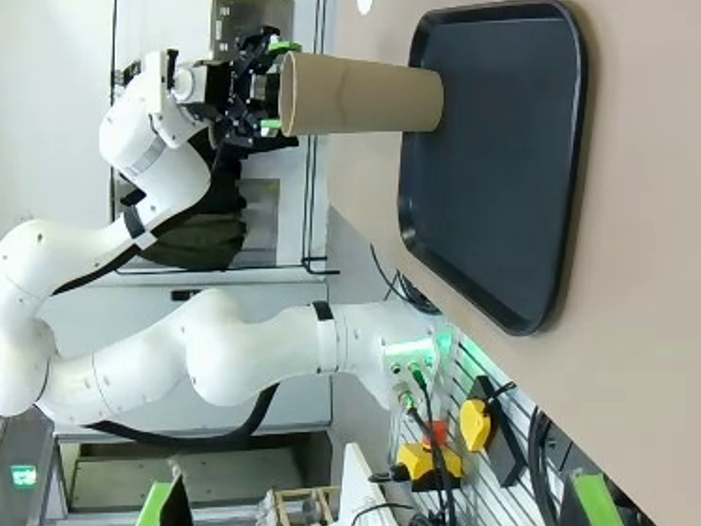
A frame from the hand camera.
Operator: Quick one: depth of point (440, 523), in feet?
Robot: 3.2
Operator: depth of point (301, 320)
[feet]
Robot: 3.4
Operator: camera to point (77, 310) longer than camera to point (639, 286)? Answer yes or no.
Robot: Yes.
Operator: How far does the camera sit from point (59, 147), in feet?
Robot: 13.3
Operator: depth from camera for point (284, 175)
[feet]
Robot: 14.6
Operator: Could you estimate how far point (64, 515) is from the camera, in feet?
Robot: 15.5
